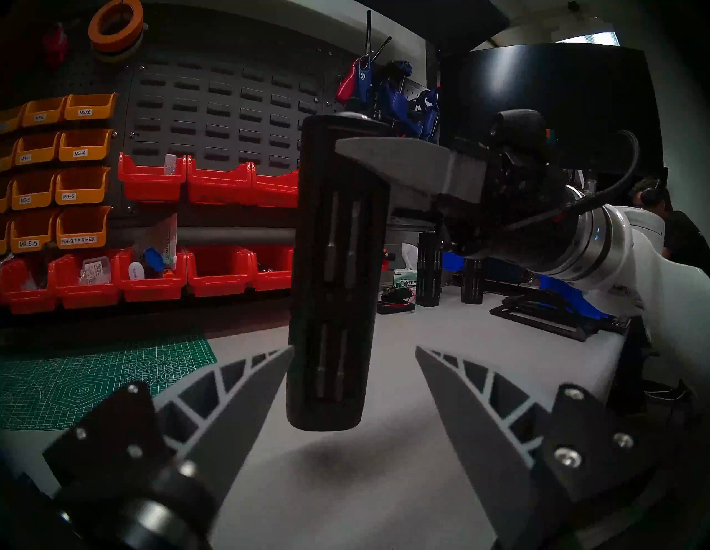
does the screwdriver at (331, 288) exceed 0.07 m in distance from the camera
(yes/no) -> yes
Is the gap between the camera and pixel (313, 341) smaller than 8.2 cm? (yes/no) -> no
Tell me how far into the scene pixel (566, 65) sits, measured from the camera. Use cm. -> 52.7
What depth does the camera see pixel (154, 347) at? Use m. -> 0.407
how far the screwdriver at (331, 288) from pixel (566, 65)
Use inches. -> 34.0
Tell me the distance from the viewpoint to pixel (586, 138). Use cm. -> 54.3
